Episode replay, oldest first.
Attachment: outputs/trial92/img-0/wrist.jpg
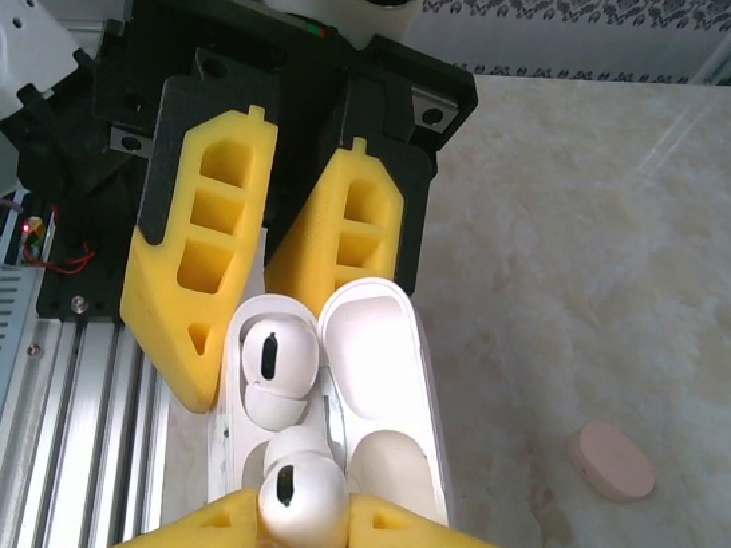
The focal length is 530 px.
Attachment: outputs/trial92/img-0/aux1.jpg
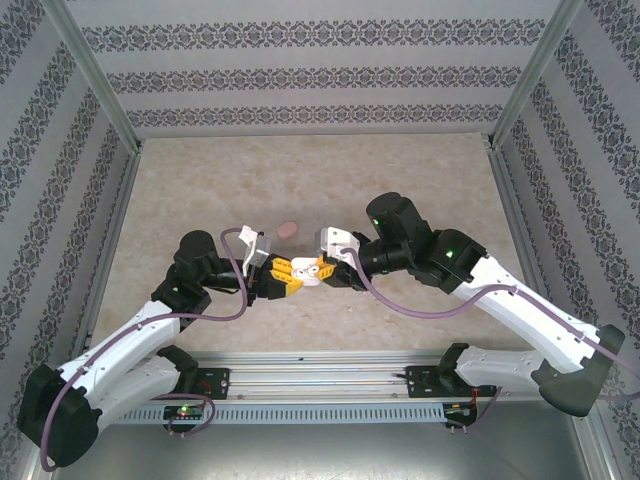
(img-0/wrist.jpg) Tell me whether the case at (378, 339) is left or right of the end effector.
Right.
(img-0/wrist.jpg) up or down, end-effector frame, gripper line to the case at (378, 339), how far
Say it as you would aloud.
Up one inch.
